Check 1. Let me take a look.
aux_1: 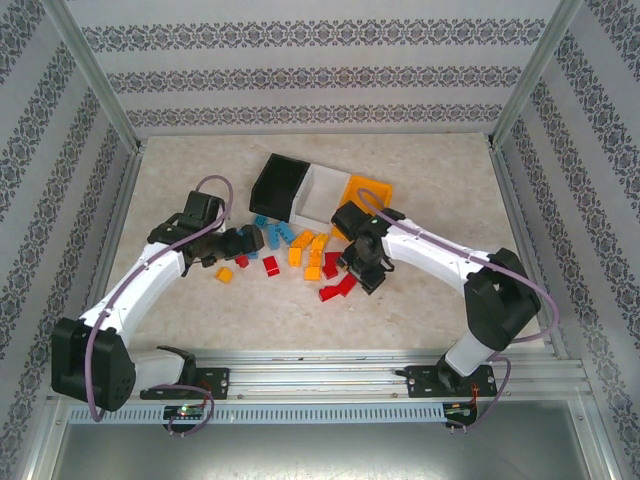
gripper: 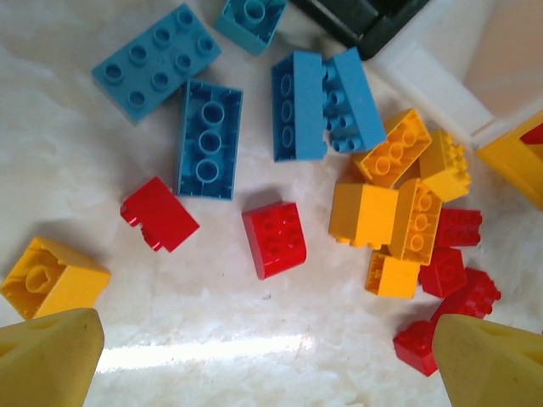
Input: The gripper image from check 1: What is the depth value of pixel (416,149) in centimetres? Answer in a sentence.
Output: Measured from the camera, pixel (416,149) is 25.1 centimeters away.
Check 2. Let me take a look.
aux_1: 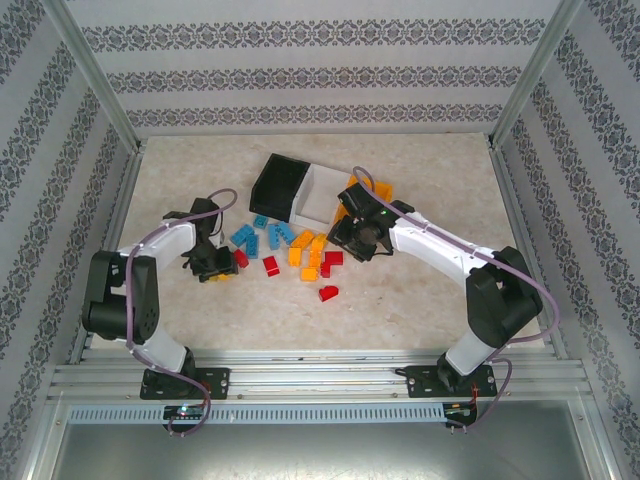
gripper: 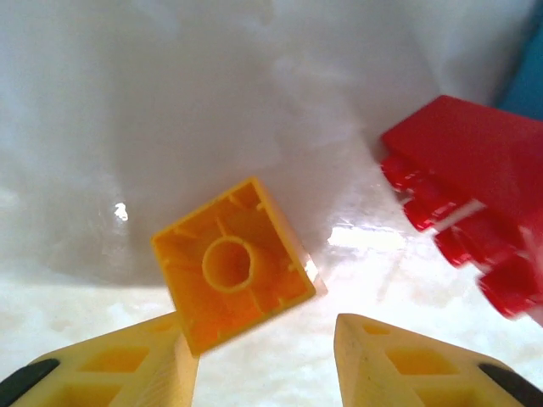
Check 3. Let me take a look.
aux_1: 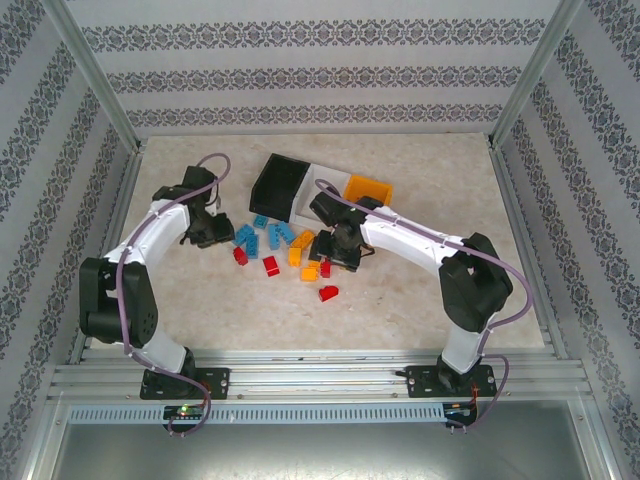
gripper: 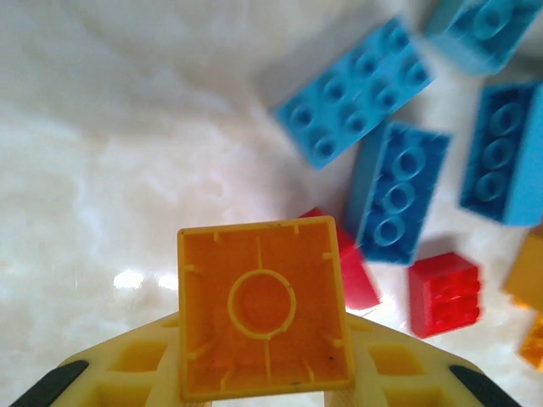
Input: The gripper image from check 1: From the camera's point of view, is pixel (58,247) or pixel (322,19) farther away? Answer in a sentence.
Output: Measured from the camera, the farther of pixel (322,19) and pixel (58,247) is pixel (322,19).
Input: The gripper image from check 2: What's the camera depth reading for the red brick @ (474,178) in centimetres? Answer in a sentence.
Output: As far as I can tell, the red brick @ (474,178) is 6.0 centimeters from the camera.
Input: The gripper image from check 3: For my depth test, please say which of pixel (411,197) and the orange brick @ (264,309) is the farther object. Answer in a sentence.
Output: Of pixel (411,197) and the orange brick @ (264,309), the one sitting further away is pixel (411,197).
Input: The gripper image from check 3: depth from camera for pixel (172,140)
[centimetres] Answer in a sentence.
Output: Pixel (172,140) appears at a camera distance of 15.0 centimeters.
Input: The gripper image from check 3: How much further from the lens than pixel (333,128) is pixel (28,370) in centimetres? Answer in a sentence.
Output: Along the optical axis, pixel (28,370) is offset behind pixel (333,128) by 3.2 centimeters.
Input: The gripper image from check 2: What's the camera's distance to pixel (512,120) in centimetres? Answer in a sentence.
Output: From where the picture was taken, pixel (512,120) is about 6.4 centimeters away.
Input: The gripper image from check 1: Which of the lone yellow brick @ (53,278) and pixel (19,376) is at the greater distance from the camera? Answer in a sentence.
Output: Of the lone yellow brick @ (53,278) and pixel (19,376), the one farther from the camera is the lone yellow brick @ (53,278).
